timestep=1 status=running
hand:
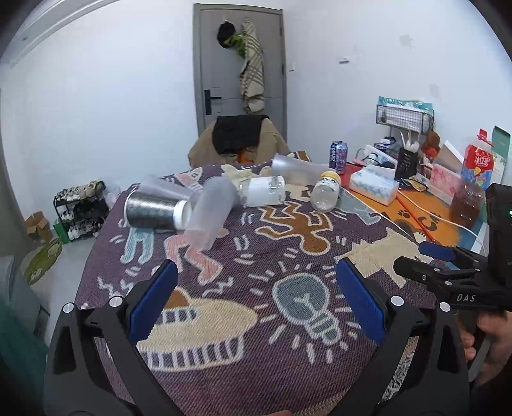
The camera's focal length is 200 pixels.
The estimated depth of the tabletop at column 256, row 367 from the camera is 16.5 centimetres.
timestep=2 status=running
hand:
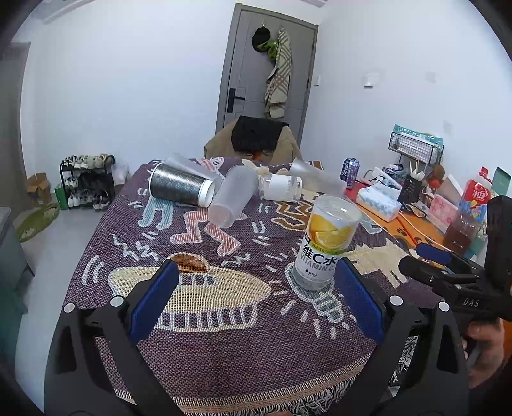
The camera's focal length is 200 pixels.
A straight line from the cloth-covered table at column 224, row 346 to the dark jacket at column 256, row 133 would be 109.7 centimetres long.
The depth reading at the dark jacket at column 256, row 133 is 110.7 centimetres.
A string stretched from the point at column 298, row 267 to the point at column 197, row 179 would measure 27.2 centimetres.
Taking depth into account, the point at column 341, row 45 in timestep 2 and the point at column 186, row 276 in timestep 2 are 191.6 centimetres apart.
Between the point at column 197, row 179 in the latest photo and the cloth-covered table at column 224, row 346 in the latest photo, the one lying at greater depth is the point at column 197, row 179 in the latest photo.
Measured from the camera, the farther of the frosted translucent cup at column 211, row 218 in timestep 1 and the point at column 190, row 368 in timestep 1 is the frosted translucent cup at column 211, row 218 in timestep 1.
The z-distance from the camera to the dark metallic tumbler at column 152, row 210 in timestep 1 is 36.2 centimetres.
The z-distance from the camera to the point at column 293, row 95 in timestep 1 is 165.3 centimetres.
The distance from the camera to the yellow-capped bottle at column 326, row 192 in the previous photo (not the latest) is 42.7 centimetres.
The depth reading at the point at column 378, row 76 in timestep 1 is 76.0 centimetres.
